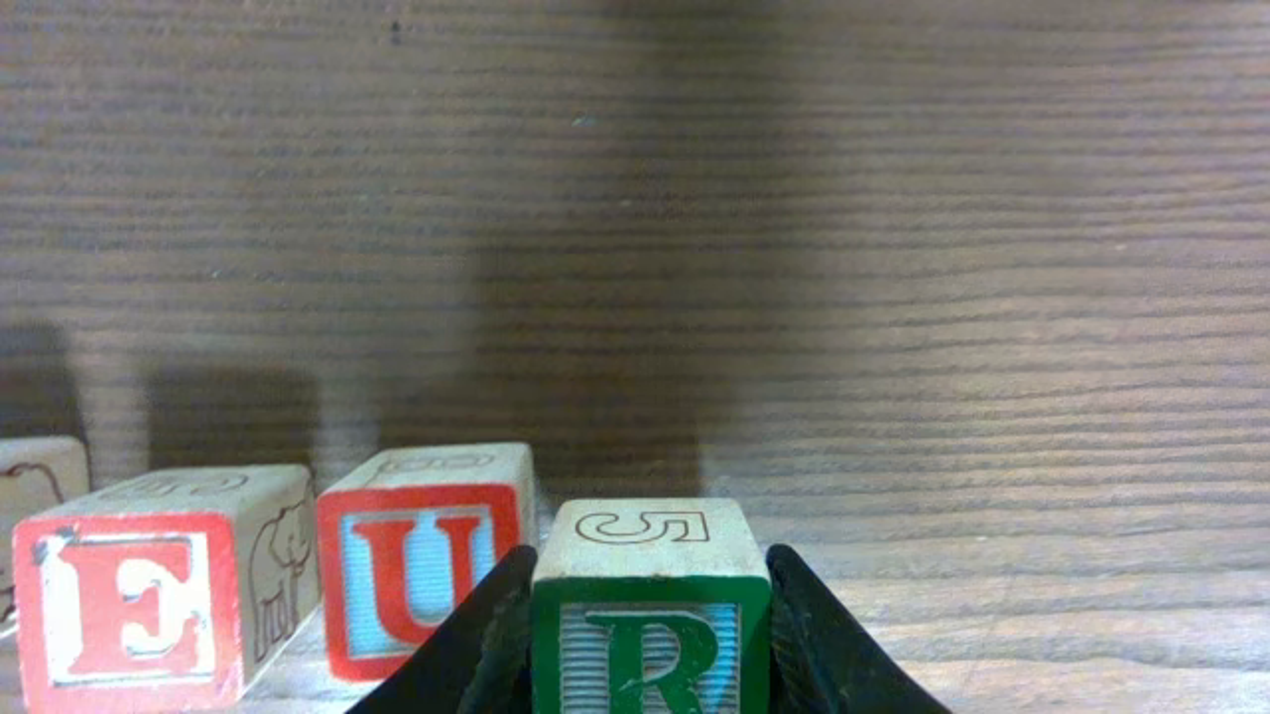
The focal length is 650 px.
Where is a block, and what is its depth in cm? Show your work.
Pixel: (649, 576)
Opposite edges: (532, 606), (768, 606)
Size in pixels = 768 − 532 = 236 px
Actual size ≈ 2.8 cm
Distance = focal length × actual size ÷ size in pixels = 650 × 2.8 ÷ 236 = 7.7 cm
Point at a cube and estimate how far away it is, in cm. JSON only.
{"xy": [169, 594], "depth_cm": 9.4}
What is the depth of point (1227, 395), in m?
0.14
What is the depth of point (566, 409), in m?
0.13
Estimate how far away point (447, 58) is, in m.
0.12
